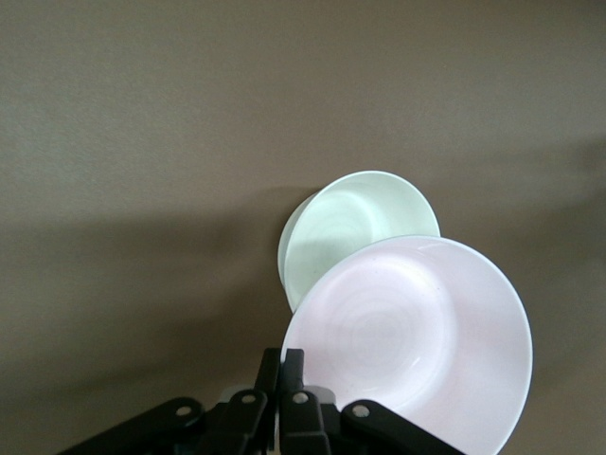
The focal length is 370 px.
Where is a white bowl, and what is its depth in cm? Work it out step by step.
Position in the image: (366, 208)
Endpoints: (278, 265), (419, 191)
Size in the image = √((419 − 278)² + (265 − 191)²) = 159 px
True size ≈ 10.9 cm
Distance = focal length × true size ÷ size in the image = 370 × 10.9 ÷ 159 = 25.4 cm
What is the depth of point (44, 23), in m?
0.193
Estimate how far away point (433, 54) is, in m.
0.299
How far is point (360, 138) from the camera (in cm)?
28.0
